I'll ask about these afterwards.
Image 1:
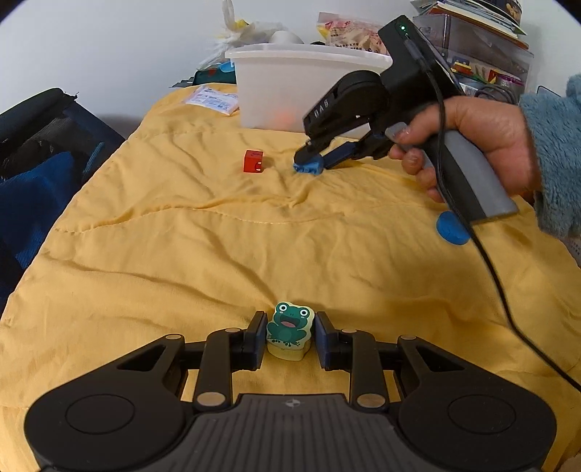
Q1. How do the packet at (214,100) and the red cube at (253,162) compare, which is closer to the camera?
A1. The red cube sits closer.

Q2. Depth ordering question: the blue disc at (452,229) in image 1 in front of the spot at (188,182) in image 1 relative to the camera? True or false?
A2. True.

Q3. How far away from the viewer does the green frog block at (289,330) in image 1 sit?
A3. The camera is 142 millimetres from the green frog block at (289,330) in image 1.

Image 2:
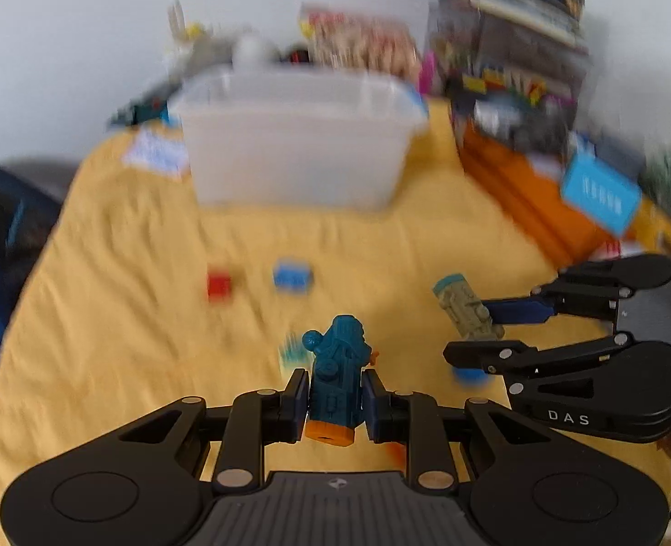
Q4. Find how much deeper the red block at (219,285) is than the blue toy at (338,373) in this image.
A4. Looks like 144 millimetres.

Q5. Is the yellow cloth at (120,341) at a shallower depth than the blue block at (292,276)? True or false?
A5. True.

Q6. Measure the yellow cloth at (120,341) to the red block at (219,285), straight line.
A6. Somewhere around 101 millimetres.

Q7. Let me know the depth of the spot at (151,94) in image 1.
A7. I'd say 712 millimetres.

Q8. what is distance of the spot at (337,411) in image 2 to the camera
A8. About 132 millimetres.

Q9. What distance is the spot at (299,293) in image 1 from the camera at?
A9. That's 185 millimetres.

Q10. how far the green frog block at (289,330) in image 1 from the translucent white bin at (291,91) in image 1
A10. 352 millimetres

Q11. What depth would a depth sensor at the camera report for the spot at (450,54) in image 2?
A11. Looks like 561 millimetres.

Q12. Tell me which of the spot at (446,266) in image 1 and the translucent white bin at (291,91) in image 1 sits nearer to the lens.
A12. The spot at (446,266) in image 1, I think.

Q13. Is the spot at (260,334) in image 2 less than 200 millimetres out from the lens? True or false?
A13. False.

